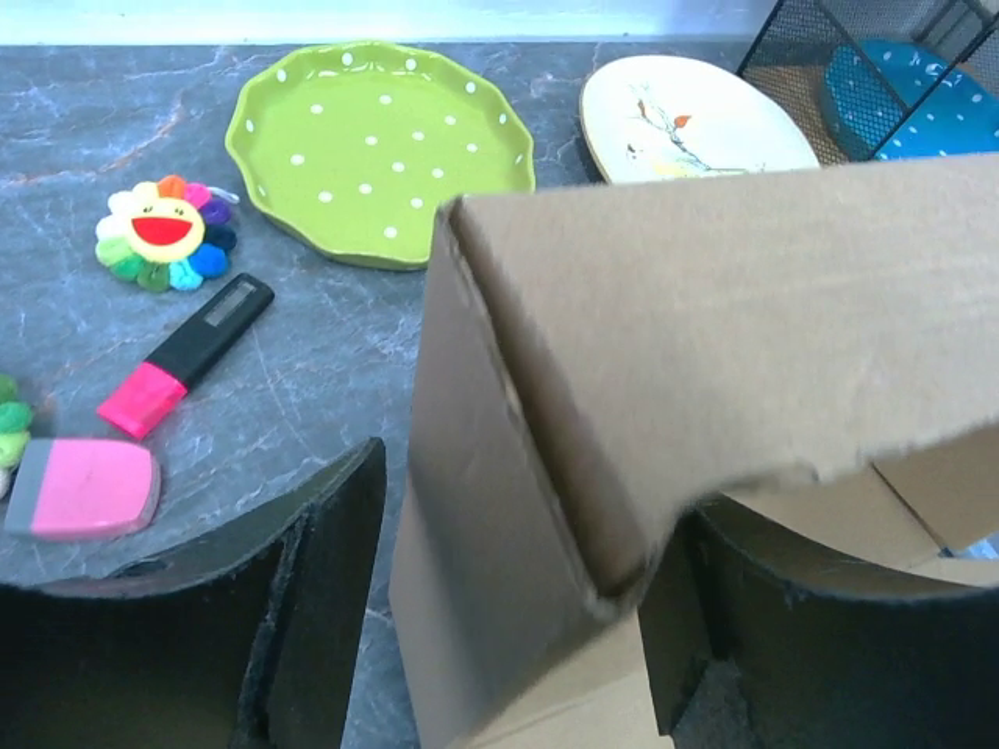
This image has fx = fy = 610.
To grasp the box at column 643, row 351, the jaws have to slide right.
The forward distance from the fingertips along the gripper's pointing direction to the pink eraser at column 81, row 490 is 2.0 inches.
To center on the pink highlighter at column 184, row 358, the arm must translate left.
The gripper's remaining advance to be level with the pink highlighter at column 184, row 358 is 4.8 inches.
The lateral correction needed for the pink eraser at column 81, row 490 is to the left.
